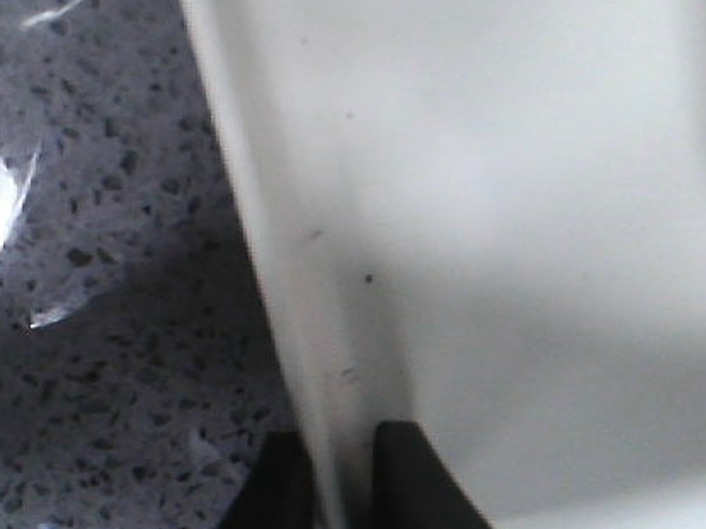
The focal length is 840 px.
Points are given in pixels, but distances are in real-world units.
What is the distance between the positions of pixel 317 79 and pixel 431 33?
1.6cm

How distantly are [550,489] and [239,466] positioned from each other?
4.7 centimetres

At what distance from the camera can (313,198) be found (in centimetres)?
11.6

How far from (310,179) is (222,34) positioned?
2.3 cm

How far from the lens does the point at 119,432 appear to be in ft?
0.414

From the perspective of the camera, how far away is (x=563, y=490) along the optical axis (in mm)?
128

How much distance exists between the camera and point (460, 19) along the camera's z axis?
11.1cm

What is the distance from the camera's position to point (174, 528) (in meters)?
0.130

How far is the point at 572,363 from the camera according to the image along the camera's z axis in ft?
0.404

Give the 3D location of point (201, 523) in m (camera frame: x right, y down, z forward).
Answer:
(-0.024, 0.040, 0.130)

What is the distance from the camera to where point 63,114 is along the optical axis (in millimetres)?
115

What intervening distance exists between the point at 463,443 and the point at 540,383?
0.014m

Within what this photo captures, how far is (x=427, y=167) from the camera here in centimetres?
11.5

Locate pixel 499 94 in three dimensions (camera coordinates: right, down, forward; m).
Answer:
(0.020, -0.023, 0.114)

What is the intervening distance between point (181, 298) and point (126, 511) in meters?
0.035

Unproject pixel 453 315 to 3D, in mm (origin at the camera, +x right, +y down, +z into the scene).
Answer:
(14, 7, 120)

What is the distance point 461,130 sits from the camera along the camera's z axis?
114 millimetres

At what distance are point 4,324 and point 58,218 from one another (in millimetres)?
18
